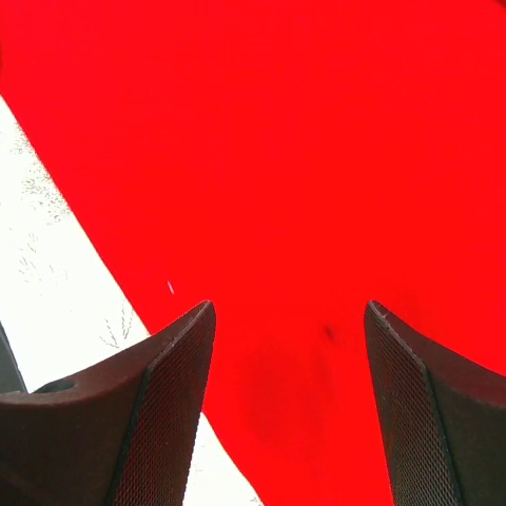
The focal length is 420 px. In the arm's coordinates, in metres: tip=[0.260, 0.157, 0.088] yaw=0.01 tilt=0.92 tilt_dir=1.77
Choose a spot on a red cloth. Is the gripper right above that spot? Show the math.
Red cloth: at (299, 160)
Spot straight below the gripper: (323, 297)
Offset right in the image ~ -0.012 m
Offset up in the image ~ 0.072 m
Image right, in the arm's axes = (cos(yaw), sin(yaw)) = (cos(0.01), sin(0.01)) = (1.000, 0.010)
Image up, in the arm's axes = (-sin(yaw), cos(yaw)) = (-0.010, 1.000)
Move = offset right * image right + offset up * image up = -0.012 * (1.000, 0.010) + 0.072 * (-0.010, 1.000) = (-0.013, 0.072) m
Goal = tip + move = (0.260, 0.157) + (-0.013, 0.072) = (0.247, 0.229) m
Distance to move = sqrt((-0.013)**2 + 0.072**2) = 0.073 m
Lined up (within 0.02 m)? 0.073 >= 0.02, so no
